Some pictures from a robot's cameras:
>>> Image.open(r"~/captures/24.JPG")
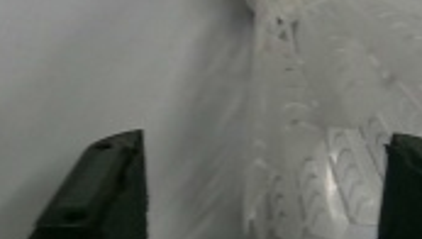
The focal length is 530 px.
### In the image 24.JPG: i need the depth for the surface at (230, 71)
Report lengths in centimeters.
Looks like 13.5 cm.

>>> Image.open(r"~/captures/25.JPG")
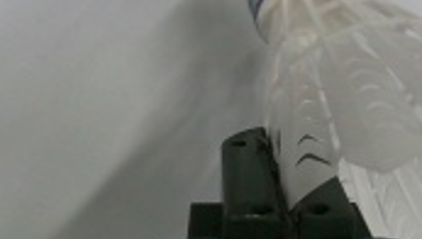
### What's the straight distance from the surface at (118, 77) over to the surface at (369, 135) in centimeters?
It's about 7.6 cm.

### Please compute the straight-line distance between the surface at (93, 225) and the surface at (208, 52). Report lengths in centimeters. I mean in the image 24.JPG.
Around 7.4 cm, point to point.

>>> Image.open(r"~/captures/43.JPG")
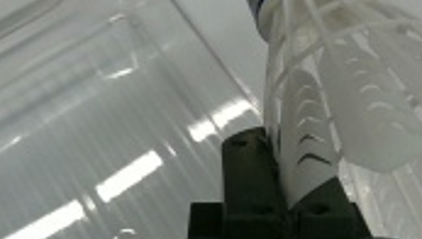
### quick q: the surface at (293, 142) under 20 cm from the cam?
Yes.

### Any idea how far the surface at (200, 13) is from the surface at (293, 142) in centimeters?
About 24.3 cm, straight-line.

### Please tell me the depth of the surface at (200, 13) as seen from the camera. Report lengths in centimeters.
Close to 32.9 cm.

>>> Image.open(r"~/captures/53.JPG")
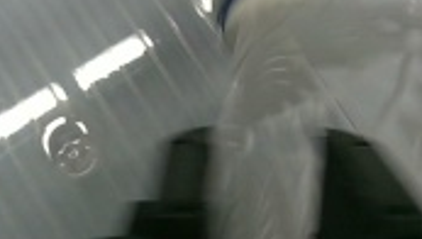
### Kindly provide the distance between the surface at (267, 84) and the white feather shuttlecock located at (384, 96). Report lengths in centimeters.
It comes to 3.8 cm.

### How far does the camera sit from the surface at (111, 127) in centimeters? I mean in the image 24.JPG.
Maybe 12.8 cm.

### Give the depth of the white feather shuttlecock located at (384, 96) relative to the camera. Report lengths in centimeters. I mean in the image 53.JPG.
Roughly 16.6 cm from the viewpoint.

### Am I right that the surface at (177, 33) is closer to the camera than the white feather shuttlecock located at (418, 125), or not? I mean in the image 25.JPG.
No.

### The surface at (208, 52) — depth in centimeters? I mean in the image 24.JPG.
Looks like 13.6 cm.

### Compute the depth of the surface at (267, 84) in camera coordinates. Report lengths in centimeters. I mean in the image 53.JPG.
About 16.1 cm.

